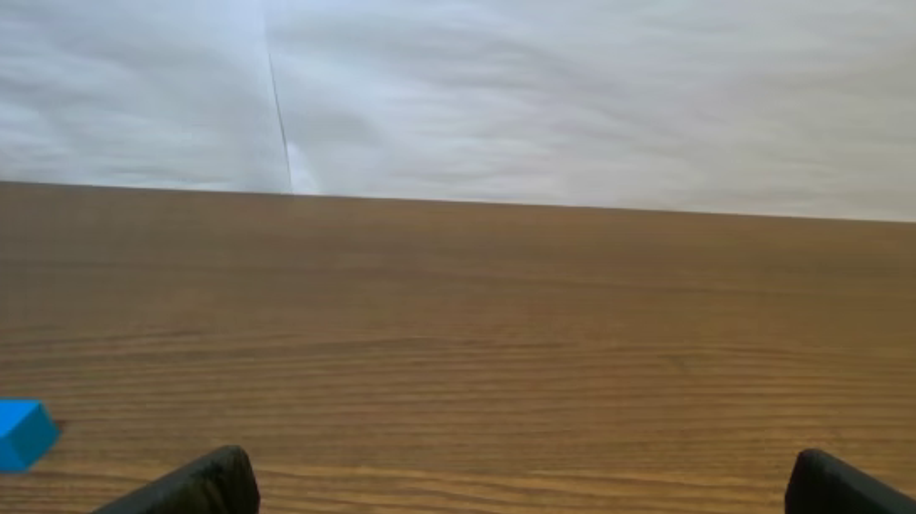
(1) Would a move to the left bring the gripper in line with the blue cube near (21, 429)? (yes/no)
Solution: Yes.
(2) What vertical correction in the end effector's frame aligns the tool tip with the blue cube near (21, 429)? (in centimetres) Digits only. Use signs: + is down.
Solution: 12.0
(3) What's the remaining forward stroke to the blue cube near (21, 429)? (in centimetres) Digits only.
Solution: 14.7
